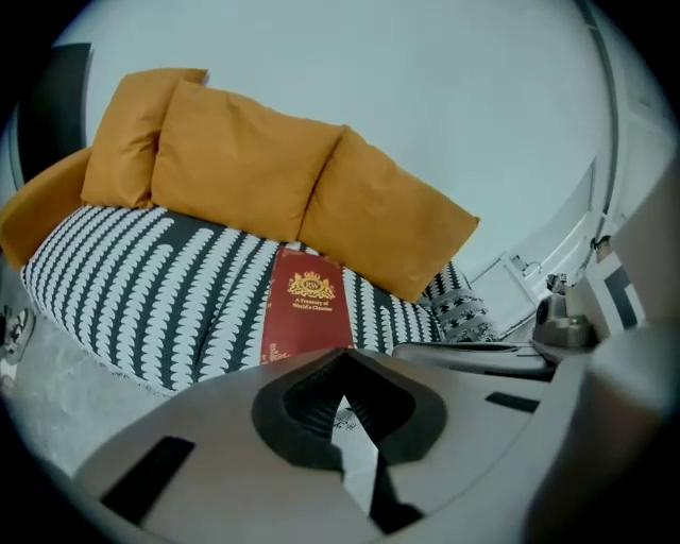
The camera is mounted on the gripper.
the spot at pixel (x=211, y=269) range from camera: 315 millimetres
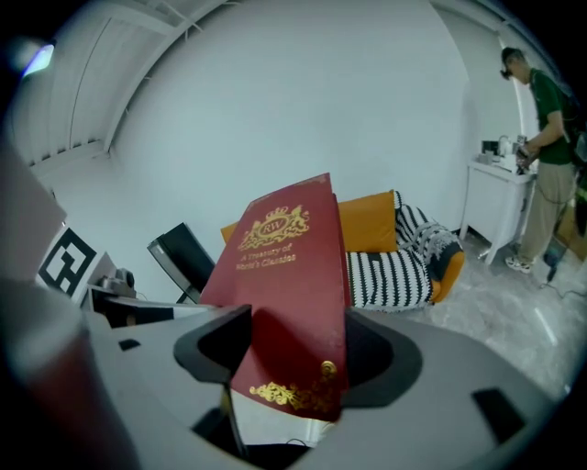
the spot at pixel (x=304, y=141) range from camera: 846 millimetres
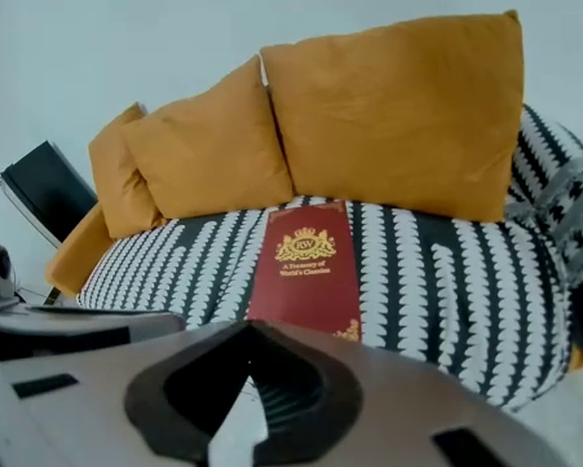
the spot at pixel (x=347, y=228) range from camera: 353 millimetres
